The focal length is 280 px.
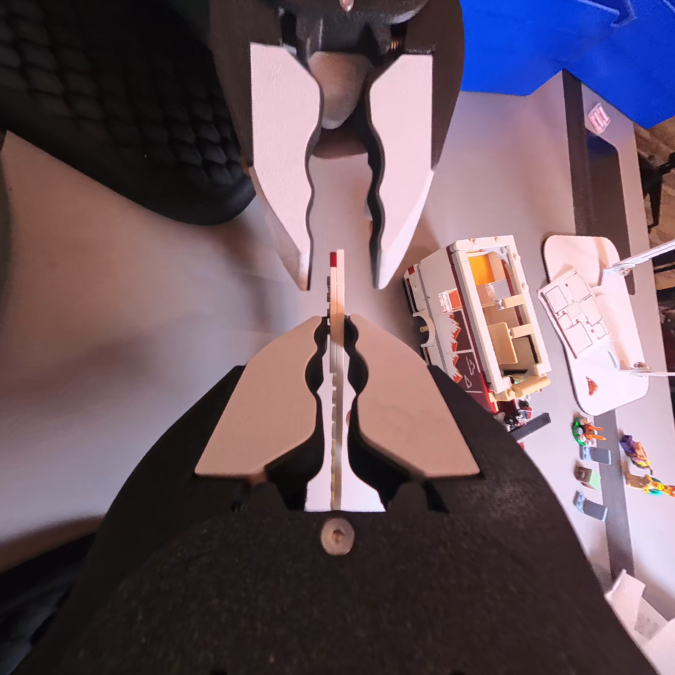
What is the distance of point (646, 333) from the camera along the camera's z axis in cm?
42.1

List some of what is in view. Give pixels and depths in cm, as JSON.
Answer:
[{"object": "brick-built camper", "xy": [478, 321], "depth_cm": 20.0}, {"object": "white sheet", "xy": [591, 328], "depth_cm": 34.8}, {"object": "plate", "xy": [336, 288], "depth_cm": 12.8}]

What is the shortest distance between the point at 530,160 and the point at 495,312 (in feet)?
0.895

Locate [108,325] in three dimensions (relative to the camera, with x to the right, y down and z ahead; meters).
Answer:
(-0.140, -0.008, 0.173)

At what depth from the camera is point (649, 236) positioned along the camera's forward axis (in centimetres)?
209.8

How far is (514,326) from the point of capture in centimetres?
23.3

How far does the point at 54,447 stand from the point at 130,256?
11.9cm

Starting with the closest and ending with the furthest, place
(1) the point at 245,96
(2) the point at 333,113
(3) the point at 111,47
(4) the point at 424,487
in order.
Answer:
(4) the point at 424,487 < (1) the point at 245,96 < (2) the point at 333,113 < (3) the point at 111,47

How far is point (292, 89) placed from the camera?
10.9 cm

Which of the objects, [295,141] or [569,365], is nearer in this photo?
[295,141]

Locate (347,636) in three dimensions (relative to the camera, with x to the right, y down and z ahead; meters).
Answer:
(0.001, 0.041, 0.039)

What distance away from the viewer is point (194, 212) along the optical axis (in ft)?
0.630

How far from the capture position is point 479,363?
206mm

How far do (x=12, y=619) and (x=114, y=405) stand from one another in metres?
0.097

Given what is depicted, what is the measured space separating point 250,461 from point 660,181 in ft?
9.777

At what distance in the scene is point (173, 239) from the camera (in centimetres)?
19.4

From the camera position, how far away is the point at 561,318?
340 millimetres

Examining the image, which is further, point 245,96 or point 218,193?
point 218,193
